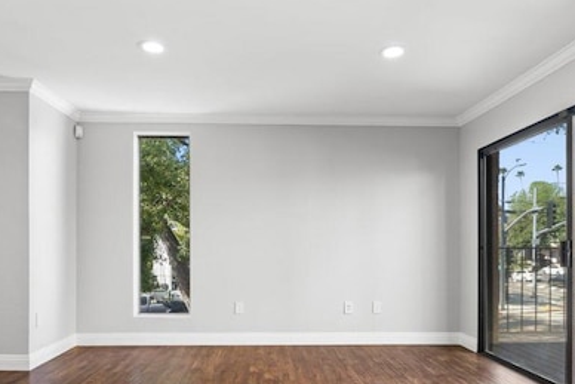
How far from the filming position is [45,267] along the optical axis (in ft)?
14.0

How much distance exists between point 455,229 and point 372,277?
1.10 meters

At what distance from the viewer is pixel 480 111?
492 centimetres

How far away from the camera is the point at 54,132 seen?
4.60 m

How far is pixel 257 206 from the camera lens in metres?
5.17

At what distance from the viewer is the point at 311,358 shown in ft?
14.5

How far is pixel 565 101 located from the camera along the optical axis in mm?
3594

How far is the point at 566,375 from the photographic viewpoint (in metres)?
3.40

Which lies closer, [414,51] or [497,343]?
[414,51]

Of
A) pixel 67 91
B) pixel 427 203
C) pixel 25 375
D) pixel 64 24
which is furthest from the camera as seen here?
pixel 427 203

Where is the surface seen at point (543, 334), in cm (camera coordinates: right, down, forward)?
(219, 123, 393)

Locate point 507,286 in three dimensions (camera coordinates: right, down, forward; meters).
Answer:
(2.14, 0.94, 4.51)

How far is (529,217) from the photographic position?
4.15 metres

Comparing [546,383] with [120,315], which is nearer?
[546,383]

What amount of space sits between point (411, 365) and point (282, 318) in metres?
1.49

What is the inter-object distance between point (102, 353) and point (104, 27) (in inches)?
123

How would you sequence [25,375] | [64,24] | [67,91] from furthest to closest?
[67,91] > [25,375] > [64,24]

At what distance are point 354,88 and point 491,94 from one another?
134 centimetres

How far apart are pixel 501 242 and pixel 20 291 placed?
4.53 metres

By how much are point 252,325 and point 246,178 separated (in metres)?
1.63

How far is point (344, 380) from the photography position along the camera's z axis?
3.66 metres

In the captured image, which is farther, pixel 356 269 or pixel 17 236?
pixel 356 269

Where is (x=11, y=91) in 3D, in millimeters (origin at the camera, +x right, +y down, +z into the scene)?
(-2440, -876, 4136)
